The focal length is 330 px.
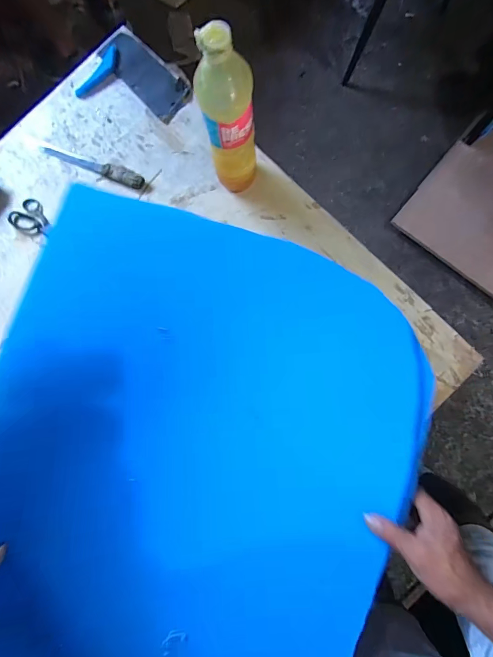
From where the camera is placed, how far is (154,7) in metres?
1.19

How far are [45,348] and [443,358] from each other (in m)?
0.64

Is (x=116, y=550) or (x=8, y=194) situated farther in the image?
(x=8, y=194)

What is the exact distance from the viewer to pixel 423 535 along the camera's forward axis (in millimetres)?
393

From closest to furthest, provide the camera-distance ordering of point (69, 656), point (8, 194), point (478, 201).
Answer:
point (69, 656)
point (8, 194)
point (478, 201)

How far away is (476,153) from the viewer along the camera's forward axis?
104.1 centimetres

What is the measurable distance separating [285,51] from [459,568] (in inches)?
59.84

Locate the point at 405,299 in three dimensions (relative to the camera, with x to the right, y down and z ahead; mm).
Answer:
(281, -52, 591)

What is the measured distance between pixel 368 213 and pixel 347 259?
64.7 cm

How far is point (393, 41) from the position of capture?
112.7 cm

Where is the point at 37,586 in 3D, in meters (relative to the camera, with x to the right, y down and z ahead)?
(-0.275, 0.339, 0.437)

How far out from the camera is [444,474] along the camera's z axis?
1.01m

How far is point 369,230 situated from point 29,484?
112.6 cm

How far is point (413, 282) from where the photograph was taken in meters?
1.07

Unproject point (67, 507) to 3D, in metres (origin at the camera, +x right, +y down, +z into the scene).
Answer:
(-0.260, 0.259, 0.483)

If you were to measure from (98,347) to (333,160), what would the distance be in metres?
1.02

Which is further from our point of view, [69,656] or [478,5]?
[478,5]

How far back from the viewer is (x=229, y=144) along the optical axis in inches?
19.68

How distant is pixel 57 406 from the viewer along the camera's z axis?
1.613 feet

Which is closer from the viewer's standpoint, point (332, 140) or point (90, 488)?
point (90, 488)

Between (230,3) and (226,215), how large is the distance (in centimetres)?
116.6

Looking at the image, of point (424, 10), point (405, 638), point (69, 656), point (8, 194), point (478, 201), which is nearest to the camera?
point (69, 656)

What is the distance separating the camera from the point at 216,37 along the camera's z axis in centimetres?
37.0
